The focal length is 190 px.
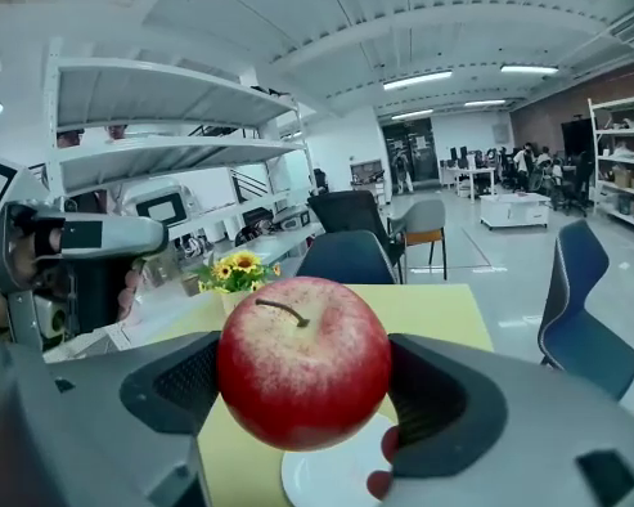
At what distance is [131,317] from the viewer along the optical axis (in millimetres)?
667

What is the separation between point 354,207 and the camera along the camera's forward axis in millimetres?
1126

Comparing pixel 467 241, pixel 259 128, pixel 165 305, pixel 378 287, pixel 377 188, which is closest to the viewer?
pixel 378 287

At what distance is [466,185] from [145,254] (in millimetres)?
5622

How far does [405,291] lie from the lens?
0.482m

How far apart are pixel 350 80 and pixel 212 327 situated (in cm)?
449.7

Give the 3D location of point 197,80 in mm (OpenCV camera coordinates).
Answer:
(-679, -1002, 756)

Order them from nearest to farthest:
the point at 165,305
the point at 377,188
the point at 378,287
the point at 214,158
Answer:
the point at 378,287, the point at 165,305, the point at 214,158, the point at 377,188

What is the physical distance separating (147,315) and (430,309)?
1.171m

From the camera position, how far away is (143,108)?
2.563 ft

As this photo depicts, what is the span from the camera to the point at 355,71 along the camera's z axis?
8.719 feet

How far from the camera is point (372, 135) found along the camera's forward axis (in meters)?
4.547

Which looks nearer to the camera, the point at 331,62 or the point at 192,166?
the point at 192,166

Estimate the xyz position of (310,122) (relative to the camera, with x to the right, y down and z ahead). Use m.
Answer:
(-0.135, -3.744, 4.893)

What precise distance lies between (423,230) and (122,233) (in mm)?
1686

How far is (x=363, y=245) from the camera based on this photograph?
2.702ft

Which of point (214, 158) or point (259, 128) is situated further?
point (259, 128)

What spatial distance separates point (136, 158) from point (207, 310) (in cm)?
89.5

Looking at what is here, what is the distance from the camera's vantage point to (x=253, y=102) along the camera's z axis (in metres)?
1.299

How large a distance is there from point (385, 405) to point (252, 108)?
6.745ft

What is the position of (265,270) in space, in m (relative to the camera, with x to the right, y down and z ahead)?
(-0.135, 0.047, 0.499)

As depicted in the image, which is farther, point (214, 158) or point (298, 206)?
point (298, 206)

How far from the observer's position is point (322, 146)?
5042mm
